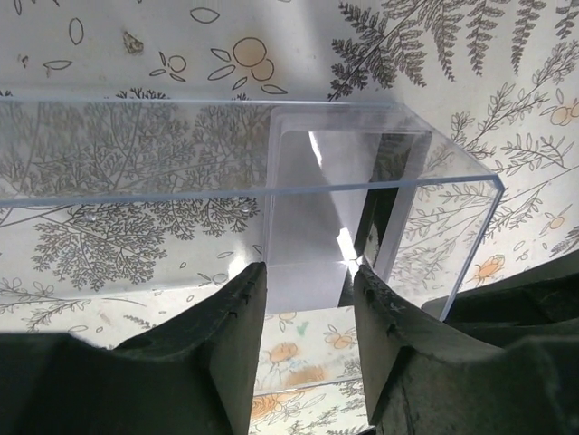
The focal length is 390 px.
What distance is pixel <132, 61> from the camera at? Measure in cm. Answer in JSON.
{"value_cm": 12.9}

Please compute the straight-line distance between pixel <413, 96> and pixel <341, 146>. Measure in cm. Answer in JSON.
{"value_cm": 4.4}

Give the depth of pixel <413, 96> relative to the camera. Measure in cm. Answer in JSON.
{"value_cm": 15.6}

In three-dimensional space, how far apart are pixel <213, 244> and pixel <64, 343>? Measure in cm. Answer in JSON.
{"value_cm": 14.3}

